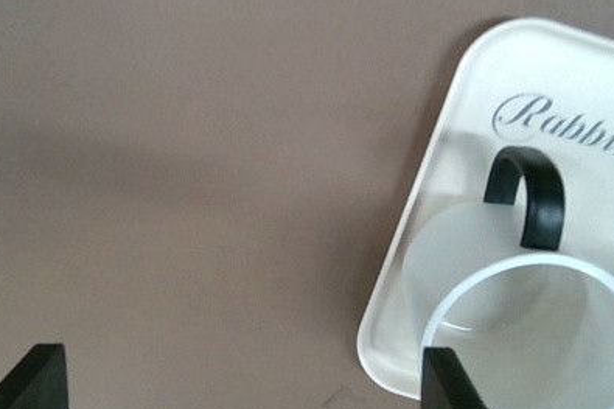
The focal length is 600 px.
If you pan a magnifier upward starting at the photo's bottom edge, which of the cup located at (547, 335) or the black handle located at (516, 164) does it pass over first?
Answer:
The cup.
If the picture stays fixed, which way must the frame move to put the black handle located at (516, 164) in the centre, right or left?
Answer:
Right.
